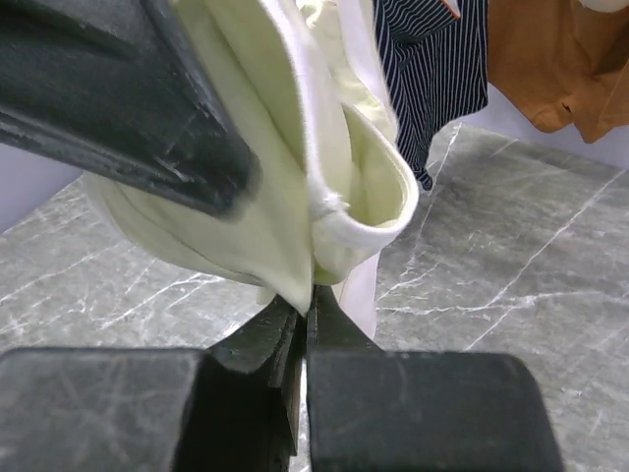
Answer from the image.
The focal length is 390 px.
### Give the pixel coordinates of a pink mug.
no pink mug in view

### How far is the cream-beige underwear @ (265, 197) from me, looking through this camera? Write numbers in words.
four inches

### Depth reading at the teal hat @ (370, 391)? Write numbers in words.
teal hat not visible

